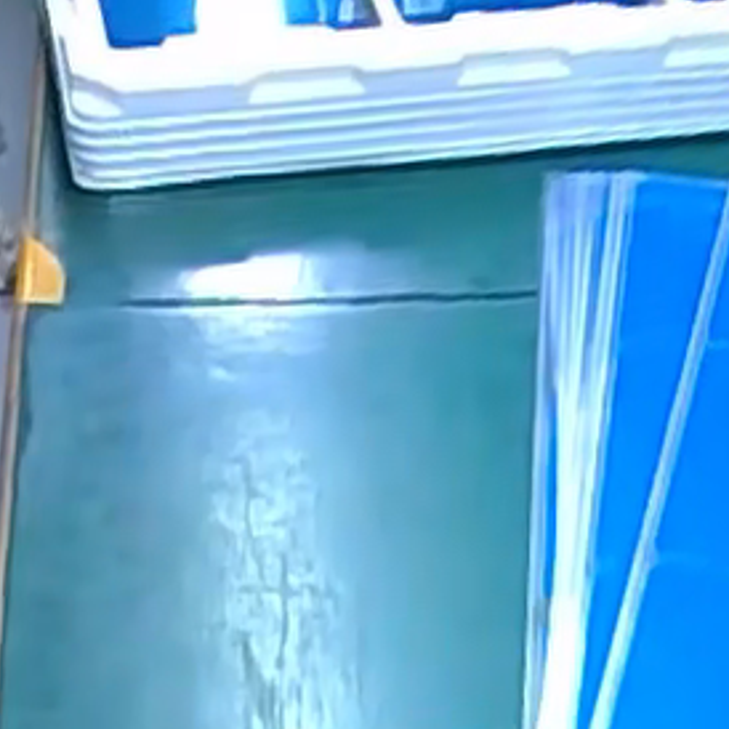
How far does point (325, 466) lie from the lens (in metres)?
0.473

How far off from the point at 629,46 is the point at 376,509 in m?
0.202

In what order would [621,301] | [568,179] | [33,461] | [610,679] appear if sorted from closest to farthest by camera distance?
[610,679] → [33,461] → [621,301] → [568,179]

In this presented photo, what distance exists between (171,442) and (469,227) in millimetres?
149

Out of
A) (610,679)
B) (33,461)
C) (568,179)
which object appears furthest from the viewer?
(568,179)

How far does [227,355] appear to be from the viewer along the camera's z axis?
0.514 meters

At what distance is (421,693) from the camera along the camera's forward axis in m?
0.417

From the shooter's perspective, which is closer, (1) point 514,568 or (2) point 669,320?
(1) point 514,568

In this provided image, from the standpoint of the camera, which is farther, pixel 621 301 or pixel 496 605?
pixel 621 301

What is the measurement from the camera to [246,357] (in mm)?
513

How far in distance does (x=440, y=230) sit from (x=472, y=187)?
20 mm

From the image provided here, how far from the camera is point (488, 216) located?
1.921ft

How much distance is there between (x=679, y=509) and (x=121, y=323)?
177mm

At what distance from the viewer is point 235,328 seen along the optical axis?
0.524 meters

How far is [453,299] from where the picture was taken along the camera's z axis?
1.745 feet

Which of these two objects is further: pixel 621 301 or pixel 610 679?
pixel 621 301

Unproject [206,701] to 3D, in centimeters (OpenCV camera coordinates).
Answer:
(-3.8, 8.2, 41.7)

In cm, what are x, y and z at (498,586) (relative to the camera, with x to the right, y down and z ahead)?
(3.4, 5.6, 44.0)

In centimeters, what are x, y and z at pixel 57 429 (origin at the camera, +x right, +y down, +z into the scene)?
(-8.5, 1.8, 47.9)

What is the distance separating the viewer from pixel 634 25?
0.586 metres

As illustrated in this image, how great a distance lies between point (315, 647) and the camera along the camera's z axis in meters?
0.434

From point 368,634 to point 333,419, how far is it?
2.92 inches
